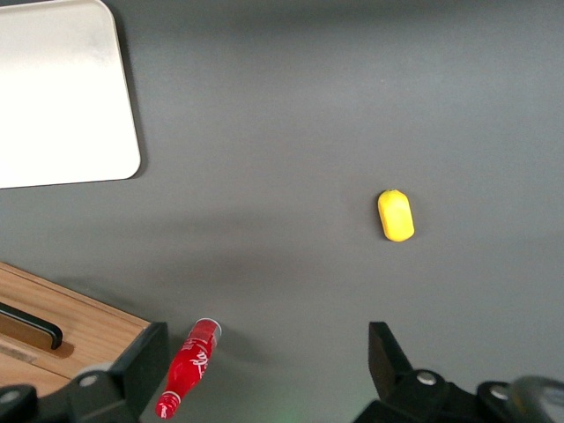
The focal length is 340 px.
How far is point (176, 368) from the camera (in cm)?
50.6
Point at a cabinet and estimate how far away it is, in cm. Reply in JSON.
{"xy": [79, 316], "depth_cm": 57.7}
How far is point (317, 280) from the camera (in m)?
0.58
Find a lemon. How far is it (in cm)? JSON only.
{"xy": [396, 215], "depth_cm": 49.7}
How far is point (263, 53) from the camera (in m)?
0.49
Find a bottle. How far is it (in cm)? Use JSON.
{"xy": [187, 367], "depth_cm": 50.7}
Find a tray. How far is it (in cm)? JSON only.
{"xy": [122, 132], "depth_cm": 53.6}
